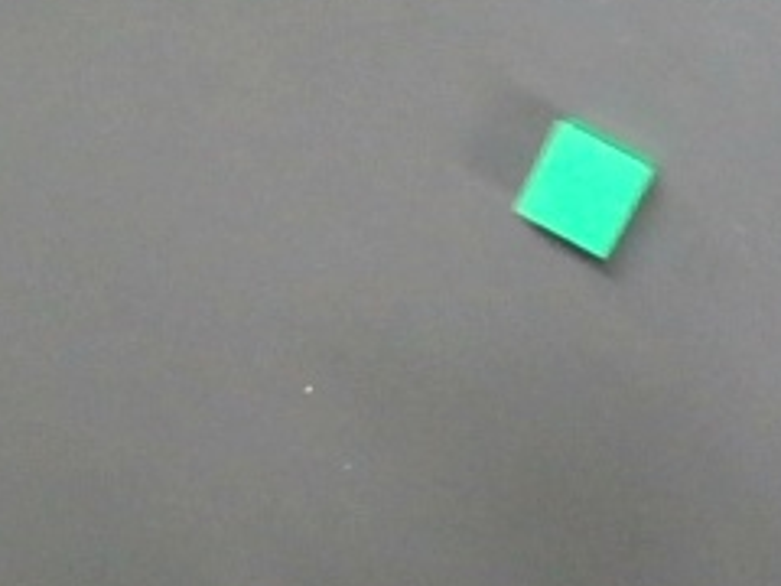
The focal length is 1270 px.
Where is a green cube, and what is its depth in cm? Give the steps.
Pixel: (584, 190)
Edges: (533, 164), (632, 213)
Apparent size = √((632 − 533)² + (213 − 164)²) = 110 px
True size ≈ 3.8 cm
Distance from the camera = focal length × true size / apparent size = 1270 × 3.8 / 110 = 43.9 cm
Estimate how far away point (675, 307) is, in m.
0.471
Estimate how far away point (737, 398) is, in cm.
47.6
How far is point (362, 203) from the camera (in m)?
0.481
